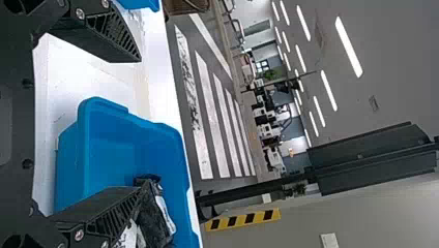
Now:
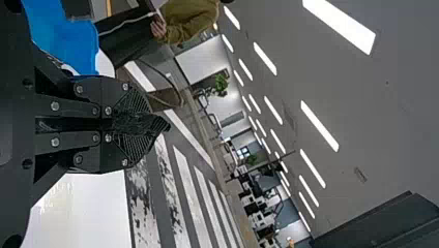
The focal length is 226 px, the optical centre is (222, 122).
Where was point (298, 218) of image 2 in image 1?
[303, 134]
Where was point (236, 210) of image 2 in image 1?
[247, 119]
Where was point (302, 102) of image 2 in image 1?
[338, 19]
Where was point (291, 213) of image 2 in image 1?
[297, 129]
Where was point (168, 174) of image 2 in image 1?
[189, 78]
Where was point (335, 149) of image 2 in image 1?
[358, 75]
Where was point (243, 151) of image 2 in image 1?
[263, 64]
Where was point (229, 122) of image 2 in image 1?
[253, 31]
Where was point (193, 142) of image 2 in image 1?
[214, 48]
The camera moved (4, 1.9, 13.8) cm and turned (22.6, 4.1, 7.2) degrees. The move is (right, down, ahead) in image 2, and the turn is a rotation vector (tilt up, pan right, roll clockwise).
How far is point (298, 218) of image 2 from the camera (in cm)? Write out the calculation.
In image 1: (303, 134)
Lens distortion: small
Corrected for the turn = (303, 134) rotated by (-22.6, -4.1, -7.2) degrees = (299, 218)
Shift in x = 299 - 298 = 1 px, too small to triangulate
Depth ~ 977.4 cm
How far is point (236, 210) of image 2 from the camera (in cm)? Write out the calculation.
In image 1: (247, 119)
Lens distortion: small
Corrected for the turn = (247, 119) rotated by (-22.6, -4.1, -7.2) degrees = (237, 210)
Shift in x = 237 - 236 = 1 px, too small to triangulate
Depth ~ 687.3 cm
